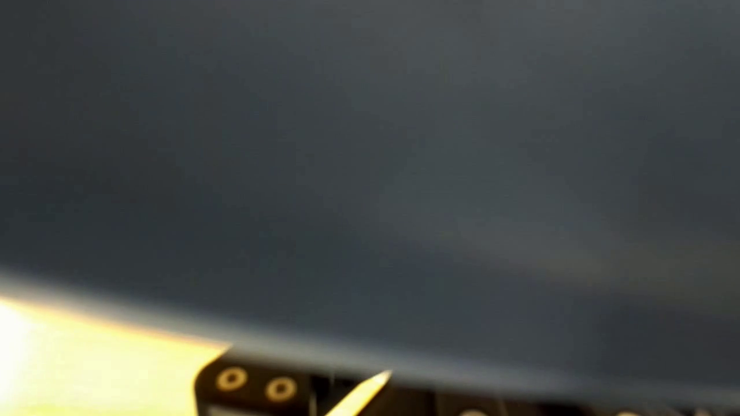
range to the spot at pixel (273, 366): 88 millimetres
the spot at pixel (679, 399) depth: 96 millimetres
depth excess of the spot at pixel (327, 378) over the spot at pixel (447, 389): 23 millimetres
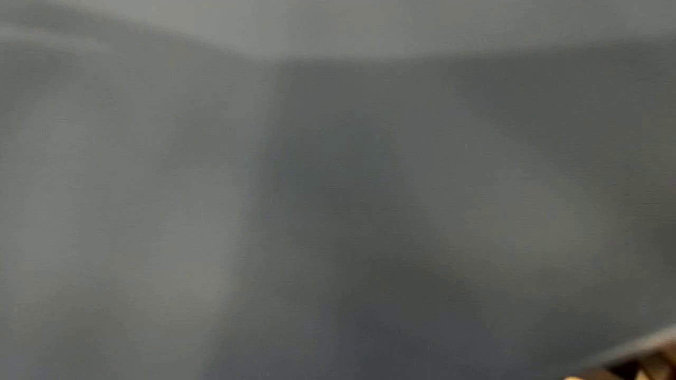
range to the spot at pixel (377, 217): 131 millimetres
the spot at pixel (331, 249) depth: 129 millimetres
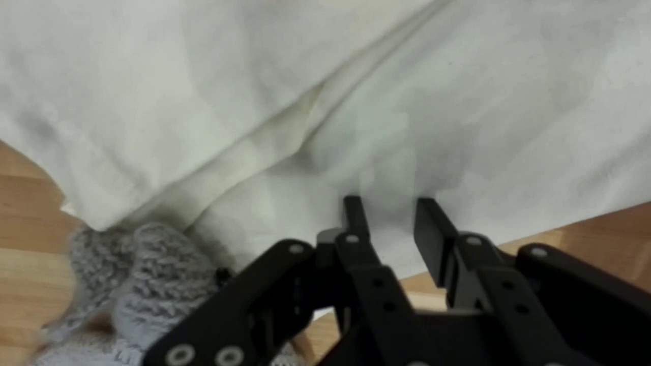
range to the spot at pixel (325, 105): 136 millimetres
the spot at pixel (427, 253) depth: 156 millimetres
